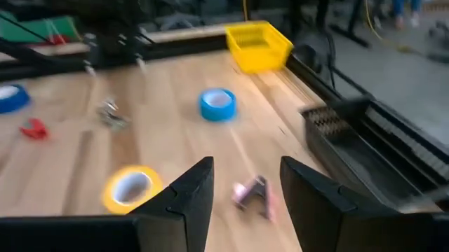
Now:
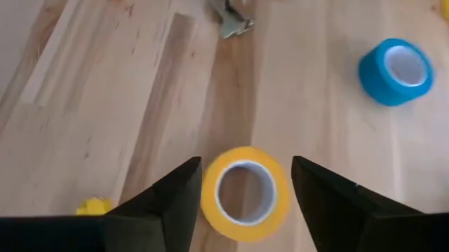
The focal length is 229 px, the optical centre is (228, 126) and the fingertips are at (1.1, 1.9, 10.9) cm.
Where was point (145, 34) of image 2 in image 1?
[64, 150]
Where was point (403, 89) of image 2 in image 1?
[220, 108]
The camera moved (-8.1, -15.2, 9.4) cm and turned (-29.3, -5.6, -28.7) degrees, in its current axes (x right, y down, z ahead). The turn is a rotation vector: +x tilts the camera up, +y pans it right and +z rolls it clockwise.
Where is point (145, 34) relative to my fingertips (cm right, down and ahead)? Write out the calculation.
Same point in image 1: (64, 150)
Lens distortion: small
Corrected for the turn = (64, 150) rotated by (29.3, 5.6, 28.7) degrees = (111, -55)
Disparity in y = -55 − 34 = -89 px
Pixels from centre = -55 − 126 = -181 px
Depth = (focal length × move down − pixels from centre × move ahead) / disparity = (229 × (-15.2) − (-181) × 9.4) / (-89) = (-3480.8 − (-1701.4)) / (-89) = -1779.4 / (-89) = 20.0 cm
Right of the camera ≈ -7.4 cm
Down from the camera ≈ -8.1 cm
From the fingertips = (right, down, depth) − fingertips = (-7.4, -8.1, 20.0) − (1.1, 1.9, 10.9) = (-8.5, -10.0, 9.1) cm
Is that point where the fingertips would close? no
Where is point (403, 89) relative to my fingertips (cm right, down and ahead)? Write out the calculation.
Same point in image 1: (220, 108)
Lens distortion: small
Corrected for the turn = (220, 108) rotated by (29.3, 5.6, 28.7) degrees = (287, -18)
Disparity in x = 287 − 403 = -116 px
Pixels from centre = 287 − 228 = 59 px
Depth = (focal length × move right − pixels from centre × move ahead) / disparity = (229 × (-8.1) − 59 × 9.4) / (-116) = (-1854.9 − 554.6) / (-116) = -2409.5 / (-116) = 20.8 cm
Right of the camera ≈ 16.1 cm
Down from the camera ≈ -3.4 cm
From the fingertips = (right, down, depth) − fingertips = (16.1, -3.4, 20.8) − (1.1, 1.9, 10.9) = (15.0, -5.3, 9.9) cm
Is that point where the fingertips would close? no
